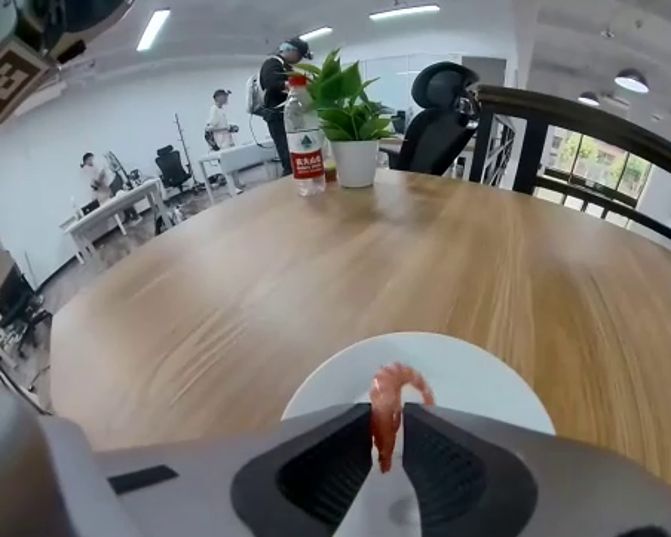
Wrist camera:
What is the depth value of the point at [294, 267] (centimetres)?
27.5

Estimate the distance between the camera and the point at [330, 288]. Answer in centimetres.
23.4

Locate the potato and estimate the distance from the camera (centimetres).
No potato in view

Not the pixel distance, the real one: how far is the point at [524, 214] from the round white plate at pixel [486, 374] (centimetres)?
40.6

